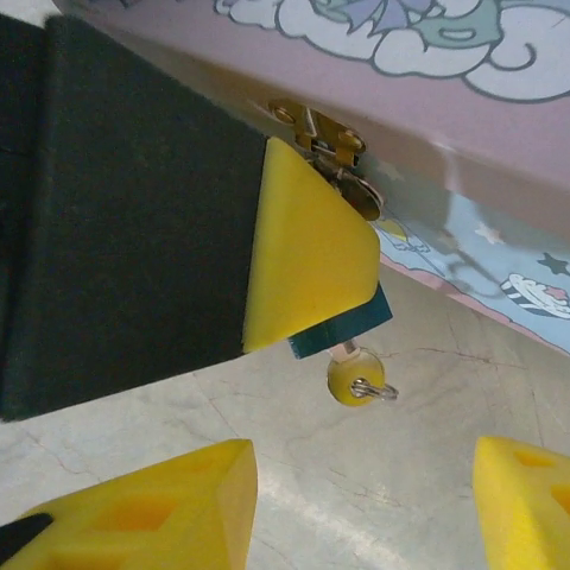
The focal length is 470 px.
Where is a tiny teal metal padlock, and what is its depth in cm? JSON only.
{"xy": [339, 336], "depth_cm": 10.4}
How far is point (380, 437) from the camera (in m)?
0.18
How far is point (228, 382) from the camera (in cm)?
20.7
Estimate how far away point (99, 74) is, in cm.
6.6
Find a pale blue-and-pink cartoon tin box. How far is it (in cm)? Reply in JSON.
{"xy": [551, 156], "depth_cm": 6.6}
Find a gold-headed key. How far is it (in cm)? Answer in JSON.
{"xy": [352, 380], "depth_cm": 10.6}
